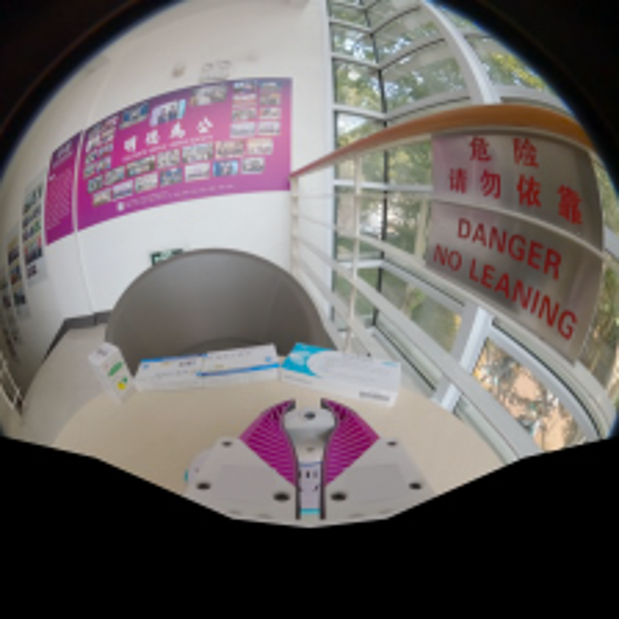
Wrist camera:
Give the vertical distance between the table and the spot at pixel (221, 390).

0 mm

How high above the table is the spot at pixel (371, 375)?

22 mm

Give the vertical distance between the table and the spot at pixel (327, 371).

23 mm

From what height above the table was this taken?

234 mm

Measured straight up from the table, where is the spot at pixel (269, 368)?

18 mm

